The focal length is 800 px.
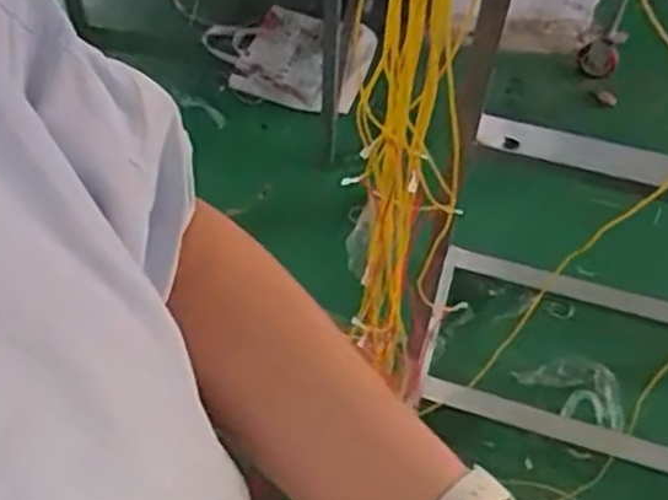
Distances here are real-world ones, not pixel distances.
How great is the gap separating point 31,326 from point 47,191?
0.050m

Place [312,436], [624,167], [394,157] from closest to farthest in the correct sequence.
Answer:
[312,436]
[394,157]
[624,167]

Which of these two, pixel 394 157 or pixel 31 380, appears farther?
pixel 394 157

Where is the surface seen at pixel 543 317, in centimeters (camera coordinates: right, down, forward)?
(39.9, 12.9, 158.1)

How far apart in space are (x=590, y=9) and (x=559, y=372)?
2.774ft

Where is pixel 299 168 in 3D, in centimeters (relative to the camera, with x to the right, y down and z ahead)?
(-8.0, -18.2, 178.9)

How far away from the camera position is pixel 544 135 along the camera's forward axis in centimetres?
90.2

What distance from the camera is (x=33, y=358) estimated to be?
0.767ft

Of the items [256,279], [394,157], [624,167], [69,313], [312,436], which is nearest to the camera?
[69,313]

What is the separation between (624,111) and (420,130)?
54.04 inches

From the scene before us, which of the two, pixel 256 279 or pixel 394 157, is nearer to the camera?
pixel 256 279

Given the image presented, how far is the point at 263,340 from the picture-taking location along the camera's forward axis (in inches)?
15.14

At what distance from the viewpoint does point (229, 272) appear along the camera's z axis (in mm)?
400

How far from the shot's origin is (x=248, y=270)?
0.399m

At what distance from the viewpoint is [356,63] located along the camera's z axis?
5.928ft

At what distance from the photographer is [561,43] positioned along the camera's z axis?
6.313 feet

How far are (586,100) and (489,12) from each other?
45.83 inches

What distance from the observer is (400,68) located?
0.641m

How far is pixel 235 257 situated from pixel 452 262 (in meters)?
1.230

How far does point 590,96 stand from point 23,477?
188.5cm

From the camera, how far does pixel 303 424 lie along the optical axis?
35.9 cm

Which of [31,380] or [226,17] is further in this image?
[226,17]

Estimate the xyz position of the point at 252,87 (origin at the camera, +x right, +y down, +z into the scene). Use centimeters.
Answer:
(-19.2, -37.9, 185.3)
